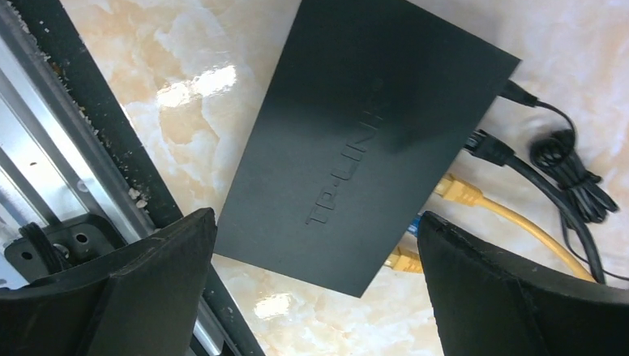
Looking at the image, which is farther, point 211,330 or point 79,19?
point 211,330

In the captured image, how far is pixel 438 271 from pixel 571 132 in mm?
131

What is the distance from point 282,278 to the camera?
0.804ft

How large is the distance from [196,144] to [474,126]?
146 millimetres

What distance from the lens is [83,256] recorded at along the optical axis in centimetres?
22.2

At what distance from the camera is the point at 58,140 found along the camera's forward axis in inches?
7.58

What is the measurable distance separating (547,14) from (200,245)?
191 mm

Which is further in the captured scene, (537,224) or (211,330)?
(211,330)

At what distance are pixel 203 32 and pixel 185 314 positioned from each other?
0.128m

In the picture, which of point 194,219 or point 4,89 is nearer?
point 194,219

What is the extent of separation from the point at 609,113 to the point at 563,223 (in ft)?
0.239

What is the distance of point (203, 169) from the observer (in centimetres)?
20.4

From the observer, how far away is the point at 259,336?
0.896 feet

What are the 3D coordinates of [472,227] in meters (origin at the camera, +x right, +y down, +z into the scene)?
(0.102, 0.032, 0.227)

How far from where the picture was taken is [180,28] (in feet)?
0.549

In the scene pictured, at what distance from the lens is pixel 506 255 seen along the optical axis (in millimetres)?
95

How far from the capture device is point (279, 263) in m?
0.204

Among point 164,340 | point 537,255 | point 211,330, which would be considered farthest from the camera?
point 211,330

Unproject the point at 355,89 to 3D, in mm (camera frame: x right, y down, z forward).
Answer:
(18, -40, 157)

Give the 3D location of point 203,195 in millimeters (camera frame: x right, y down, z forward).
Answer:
(-68, 11, 212)

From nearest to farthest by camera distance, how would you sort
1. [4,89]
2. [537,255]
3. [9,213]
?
[4,89]
[9,213]
[537,255]

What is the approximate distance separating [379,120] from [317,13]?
0.055 metres

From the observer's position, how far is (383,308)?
0.856 ft
